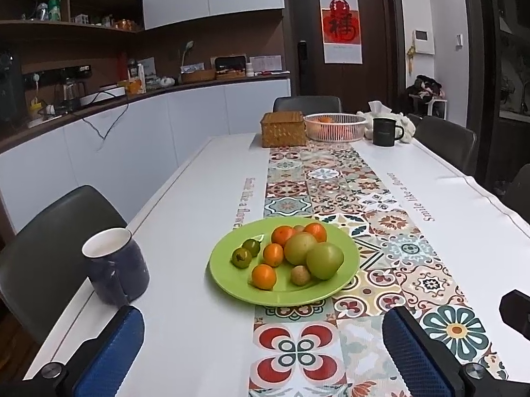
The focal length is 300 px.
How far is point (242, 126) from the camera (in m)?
2.046
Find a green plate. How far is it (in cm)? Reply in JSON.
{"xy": [228, 277], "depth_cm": 40.0}
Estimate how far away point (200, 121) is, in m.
2.034
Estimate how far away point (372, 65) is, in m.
2.155
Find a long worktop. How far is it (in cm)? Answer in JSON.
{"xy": [189, 331], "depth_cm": 33.7}
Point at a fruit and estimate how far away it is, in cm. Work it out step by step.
Position in the image: (289, 254)
Edge pixels: (288, 263), (308, 233)
Size in the image = √((308 - 288)² + (263 - 233)²) = 36 px
Actual size ≈ 5.0 cm
Distance from the camera = focal length × actual size / size in the image = 300 × 5.0 / 36 = 41.7 cm
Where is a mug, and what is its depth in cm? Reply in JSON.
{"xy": [116, 266], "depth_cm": 35.4}
